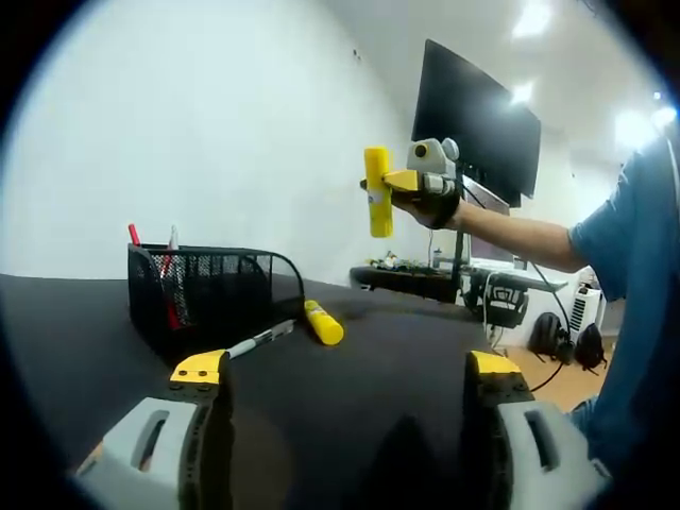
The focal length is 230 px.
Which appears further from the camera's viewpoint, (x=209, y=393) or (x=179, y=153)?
(x=179, y=153)

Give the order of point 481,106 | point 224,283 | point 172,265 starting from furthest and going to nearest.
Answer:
point 481,106, point 224,283, point 172,265

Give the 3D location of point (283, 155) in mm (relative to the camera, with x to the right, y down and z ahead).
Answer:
(-238, -392, 796)

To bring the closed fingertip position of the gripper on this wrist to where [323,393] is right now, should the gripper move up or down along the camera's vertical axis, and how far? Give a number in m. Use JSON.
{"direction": "down", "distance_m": 0.061}

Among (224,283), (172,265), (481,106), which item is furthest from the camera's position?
(481,106)

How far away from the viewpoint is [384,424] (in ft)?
0.401

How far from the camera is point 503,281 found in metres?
0.387

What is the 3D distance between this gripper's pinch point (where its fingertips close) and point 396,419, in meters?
0.078

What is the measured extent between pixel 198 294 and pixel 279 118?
2.550 ft

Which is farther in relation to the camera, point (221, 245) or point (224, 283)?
point (221, 245)

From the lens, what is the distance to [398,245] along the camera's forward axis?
2041 mm

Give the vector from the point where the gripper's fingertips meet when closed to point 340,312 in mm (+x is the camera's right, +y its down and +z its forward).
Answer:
(-4, 53, 278)

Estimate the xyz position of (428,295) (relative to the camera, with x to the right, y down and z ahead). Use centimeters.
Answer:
(48.1, 22.7, 120.2)

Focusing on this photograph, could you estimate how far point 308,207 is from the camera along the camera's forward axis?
3.197 feet

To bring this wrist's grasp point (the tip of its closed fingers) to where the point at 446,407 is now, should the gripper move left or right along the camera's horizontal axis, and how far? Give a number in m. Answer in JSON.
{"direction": "right", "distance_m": 0.085}

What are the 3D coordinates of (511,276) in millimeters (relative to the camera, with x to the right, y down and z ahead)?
(361, 45, 385)

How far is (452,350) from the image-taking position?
0.254 m

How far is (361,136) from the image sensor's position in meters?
1.295

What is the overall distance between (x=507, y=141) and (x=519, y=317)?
4.446 ft

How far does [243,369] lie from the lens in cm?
17.1

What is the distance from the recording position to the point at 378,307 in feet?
1.517

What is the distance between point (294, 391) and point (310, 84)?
115.8cm

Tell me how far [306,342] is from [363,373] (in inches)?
3.49

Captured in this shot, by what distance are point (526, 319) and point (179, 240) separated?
287.3 centimetres

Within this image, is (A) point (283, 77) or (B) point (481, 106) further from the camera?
(A) point (283, 77)

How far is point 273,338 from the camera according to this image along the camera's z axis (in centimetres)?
24.9

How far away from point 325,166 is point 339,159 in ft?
0.438
